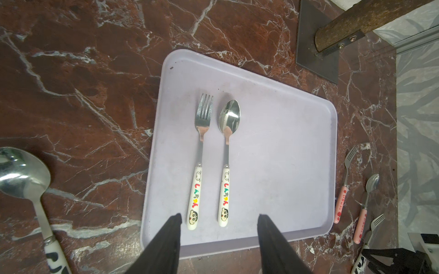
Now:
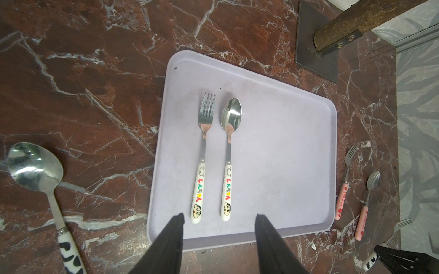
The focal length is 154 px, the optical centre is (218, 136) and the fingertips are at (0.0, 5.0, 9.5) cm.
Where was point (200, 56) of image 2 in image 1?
[197, 56]
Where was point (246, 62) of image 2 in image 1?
[245, 62]
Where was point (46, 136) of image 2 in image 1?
[32, 139]
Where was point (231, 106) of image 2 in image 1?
[229, 108]
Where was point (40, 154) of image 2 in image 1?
[23, 159]
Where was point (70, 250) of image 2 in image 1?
[57, 261]
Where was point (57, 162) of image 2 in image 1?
[43, 167]
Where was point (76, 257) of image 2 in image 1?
[64, 267]
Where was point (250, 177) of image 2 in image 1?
[249, 181]
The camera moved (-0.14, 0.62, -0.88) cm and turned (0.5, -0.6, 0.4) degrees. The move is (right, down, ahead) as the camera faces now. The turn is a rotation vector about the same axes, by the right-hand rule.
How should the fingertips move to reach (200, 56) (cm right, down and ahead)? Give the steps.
In image 1: (197, 56)
Lens distortion: small
Corrected for the turn = (197, 56) rotated by (-0.5, 0.6, -0.4) degrees = (198, 58)
Disparity in x = 198 - 200 = -2 px, too small to triangulate
Estimated depth ~ 24.0 cm
Right of the camera ~ -2.8 cm
Down from the camera ~ -11.6 cm
From the fingertips = (right, down, depth) - fingertips = (-2.8, -11.6, 24.0) - (0.0, 5.0, 9.5) = (-2.8, -16.6, 14.5) cm
Between the fingers? no
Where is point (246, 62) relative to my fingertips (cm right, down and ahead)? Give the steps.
In image 1: (245, 62)
Lens distortion: small
Corrected for the turn = (245, 62) rotated by (-0.5, 0.6, -0.4) degrees = (246, 63)
Disparity in y = 63 - 62 = 1 px, too small to triangulate
Estimated depth ~ 28.5 cm
Right of the camera ~ 5.1 cm
Down from the camera ~ -12.9 cm
From the fingertips = (right, down, depth) - fingertips = (5.1, -12.9, 28.5) - (0.0, 5.0, 9.5) = (5.1, -17.9, 19.0) cm
Between the fingers? no
